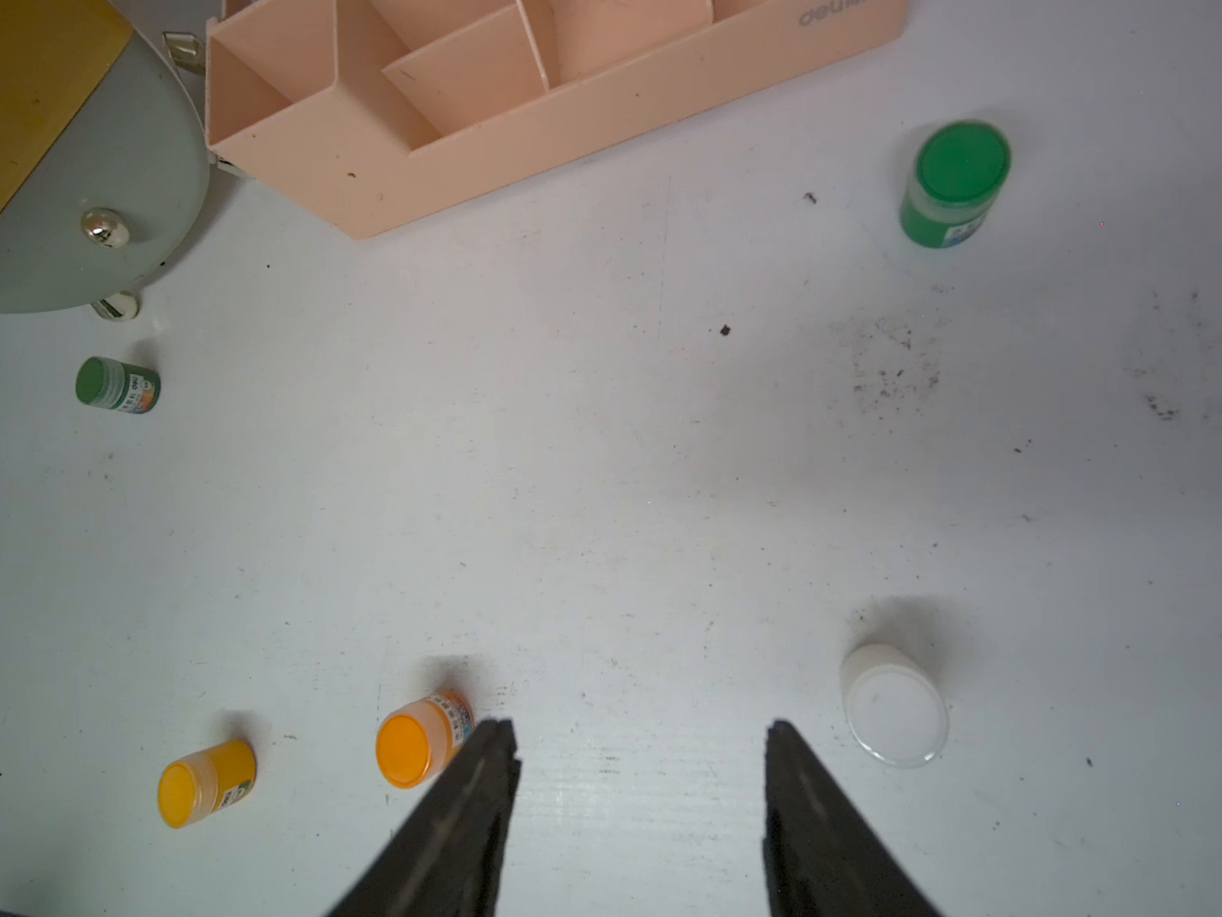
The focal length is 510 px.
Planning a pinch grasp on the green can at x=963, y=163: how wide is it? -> I'd estimate 3.2 centimeters.
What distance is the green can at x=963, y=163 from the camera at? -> Maybe 19.6 centimeters.
